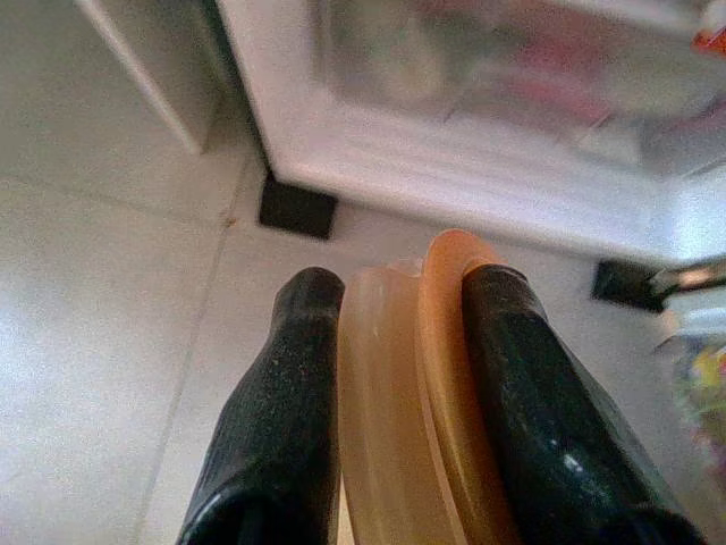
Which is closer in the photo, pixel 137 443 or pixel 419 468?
pixel 419 468

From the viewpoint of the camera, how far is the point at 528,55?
1.764 ft

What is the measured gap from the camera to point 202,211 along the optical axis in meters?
0.72

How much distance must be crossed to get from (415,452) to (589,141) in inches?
27.50

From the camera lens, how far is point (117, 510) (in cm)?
61.9

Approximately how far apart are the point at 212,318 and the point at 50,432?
26.3cm

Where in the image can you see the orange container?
(411, 377)

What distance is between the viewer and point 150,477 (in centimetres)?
63.0

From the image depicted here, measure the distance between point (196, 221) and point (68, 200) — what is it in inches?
7.70

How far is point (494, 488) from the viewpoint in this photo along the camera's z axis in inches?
2.44

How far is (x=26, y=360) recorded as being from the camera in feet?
2.11

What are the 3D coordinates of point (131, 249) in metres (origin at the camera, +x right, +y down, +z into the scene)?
(-0.360, -0.031, 0.693)

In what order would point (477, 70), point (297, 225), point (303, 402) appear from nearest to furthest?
point (303, 402) → point (477, 70) → point (297, 225)

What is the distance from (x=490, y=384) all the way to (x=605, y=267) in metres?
0.76

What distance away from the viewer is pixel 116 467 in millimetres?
628

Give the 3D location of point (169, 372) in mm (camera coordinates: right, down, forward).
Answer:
(-288, 149, 661)

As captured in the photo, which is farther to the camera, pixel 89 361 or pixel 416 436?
pixel 89 361

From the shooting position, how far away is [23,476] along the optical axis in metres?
0.62
